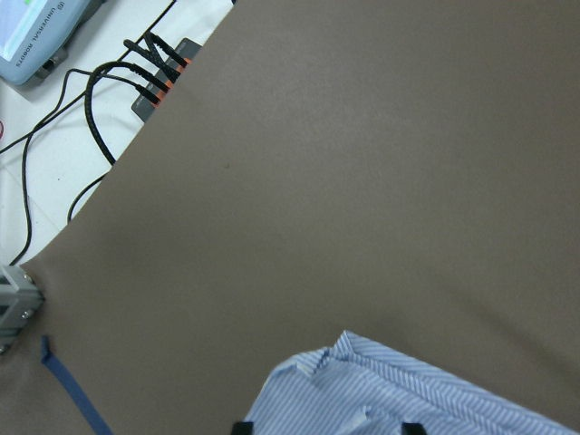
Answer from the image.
From where this photo was taken, how far away is the point at (487,153)?
A: 93.2 cm B: 46.7 cm C: 11.7 cm D: 23.4 cm
=> D
Taking the point at (544,237) as the reference, how far behind it is the point at (306,42) in depth?
A: 2.2 cm B: 7.2 cm C: 3.9 cm
=> B
What is the direct line distance between the point at (306,42) and the point at (487,153)?
A: 19.8 cm B: 14.0 cm
=> B
Is the point at (402,370) at a shallower depth than the point at (61,192)?
A: Yes B: No
=> A
Is the point at (61,160) nearer the camera than the point at (362,181) is?
A: No B: Yes
=> A
In three-dimensional space, how far apart are the point at (61,160) and the point at (544,237)?
A: 47.4 cm B: 88.4 cm
=> A
Judging from the image, how far is the point at (362,181) from the point at (402,370)?
A: 10.8 cm B: 5.0 cm C: 2.4 cm
=> A
